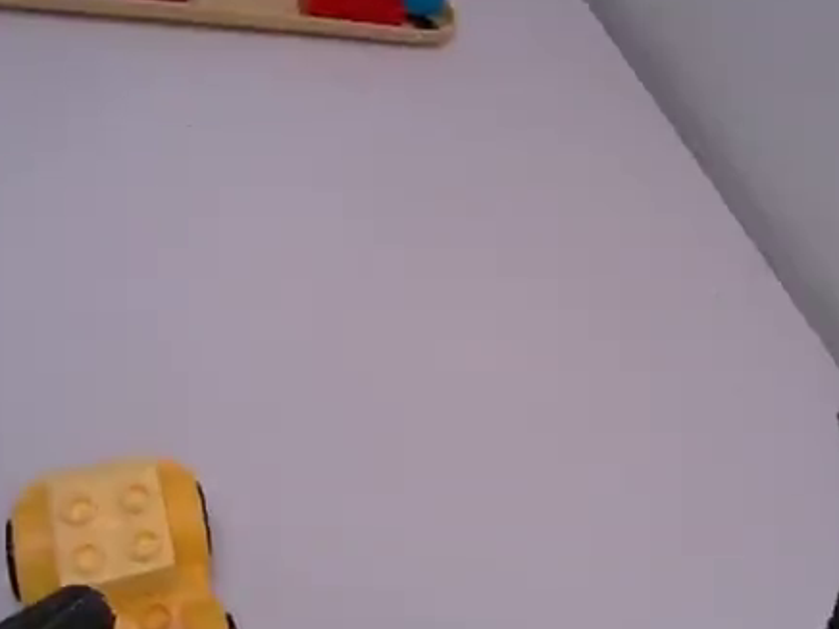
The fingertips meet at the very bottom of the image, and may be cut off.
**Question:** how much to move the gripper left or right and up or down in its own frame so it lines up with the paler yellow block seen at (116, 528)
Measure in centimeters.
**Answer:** 11.0 cm to the left, 7.8 cm down.

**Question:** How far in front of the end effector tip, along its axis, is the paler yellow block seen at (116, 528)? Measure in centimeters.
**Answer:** 11.4 cm.

